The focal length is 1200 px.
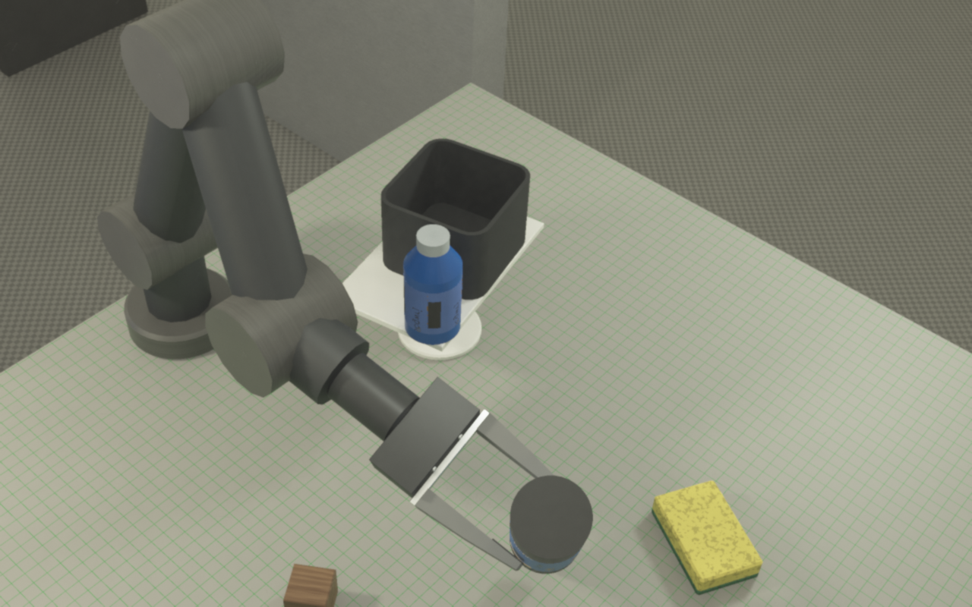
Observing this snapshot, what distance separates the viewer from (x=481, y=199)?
125.9 cm

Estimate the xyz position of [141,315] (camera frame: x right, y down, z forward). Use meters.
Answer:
(-0.362, 0.012, 1.258)

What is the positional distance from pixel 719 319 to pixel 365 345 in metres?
0.481

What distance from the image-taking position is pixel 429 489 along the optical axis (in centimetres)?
97.6

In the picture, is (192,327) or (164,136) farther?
(192,327)

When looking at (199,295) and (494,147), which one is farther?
(494,147)

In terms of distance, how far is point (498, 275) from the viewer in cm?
120.9

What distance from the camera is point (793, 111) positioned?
9.500ft

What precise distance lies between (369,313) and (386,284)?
45mm

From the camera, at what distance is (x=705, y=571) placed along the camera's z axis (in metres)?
1.073

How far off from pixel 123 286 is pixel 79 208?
0.900 ft

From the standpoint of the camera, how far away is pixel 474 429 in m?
0.996

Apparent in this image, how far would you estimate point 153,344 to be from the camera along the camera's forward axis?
1.246 m

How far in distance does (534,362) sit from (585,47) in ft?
6.347

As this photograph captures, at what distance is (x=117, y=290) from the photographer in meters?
2.380

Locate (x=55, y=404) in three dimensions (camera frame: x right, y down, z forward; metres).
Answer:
(-0.437, 0.103, 1.213)

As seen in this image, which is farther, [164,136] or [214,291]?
[214,291]
